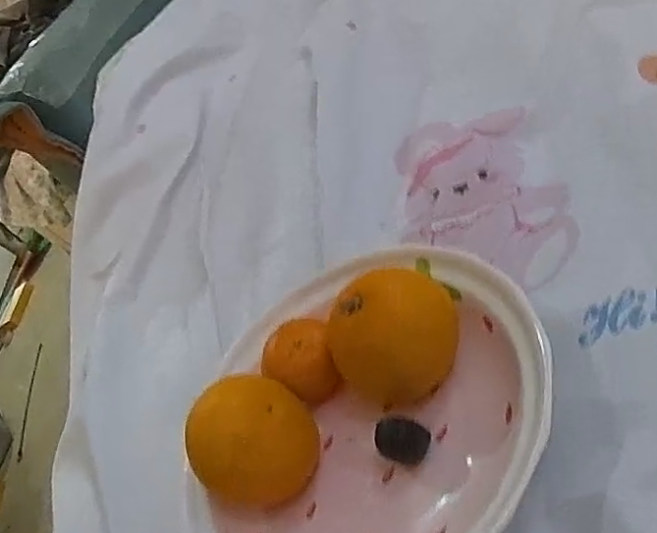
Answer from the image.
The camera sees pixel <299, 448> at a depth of 26.7 centimetres.
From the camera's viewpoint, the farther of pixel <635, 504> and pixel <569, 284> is pixel <569, 284>.
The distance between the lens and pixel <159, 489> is 32.2 centimetres.
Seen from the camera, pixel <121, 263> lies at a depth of 46.9 centimetres.
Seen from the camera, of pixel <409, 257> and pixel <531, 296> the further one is pixel <409, 257>.
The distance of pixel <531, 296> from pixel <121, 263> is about 33.0 centimetres.
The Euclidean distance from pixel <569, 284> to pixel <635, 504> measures 10.8 centimetres.
